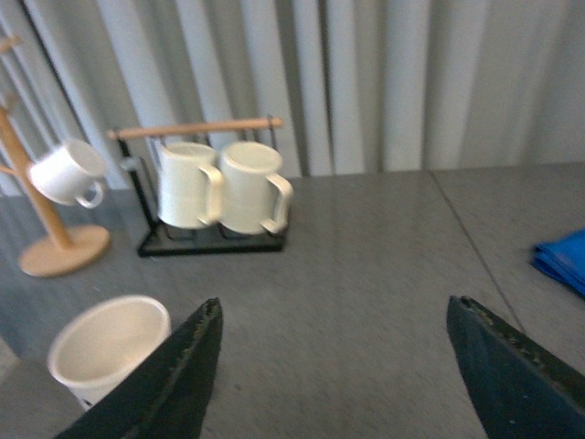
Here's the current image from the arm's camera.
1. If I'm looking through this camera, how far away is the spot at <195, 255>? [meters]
0.542 meters
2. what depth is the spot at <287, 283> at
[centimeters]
47.1 centimeters
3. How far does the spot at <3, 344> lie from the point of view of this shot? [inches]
14.9 inches
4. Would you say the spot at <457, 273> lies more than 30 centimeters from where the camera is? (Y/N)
Y
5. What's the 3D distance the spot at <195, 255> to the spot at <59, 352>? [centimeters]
25.8 centimeters
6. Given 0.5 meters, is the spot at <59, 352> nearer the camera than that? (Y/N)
Y
